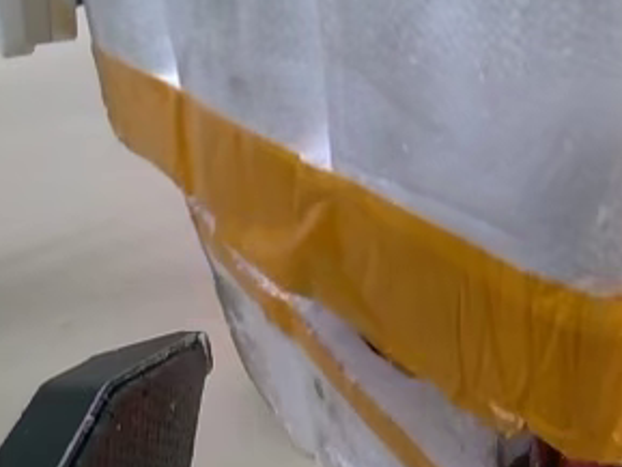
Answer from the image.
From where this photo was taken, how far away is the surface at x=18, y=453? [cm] 7.2
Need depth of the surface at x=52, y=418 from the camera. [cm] 7.6
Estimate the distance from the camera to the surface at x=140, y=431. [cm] 8.3
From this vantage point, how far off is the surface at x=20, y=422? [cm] 7.6
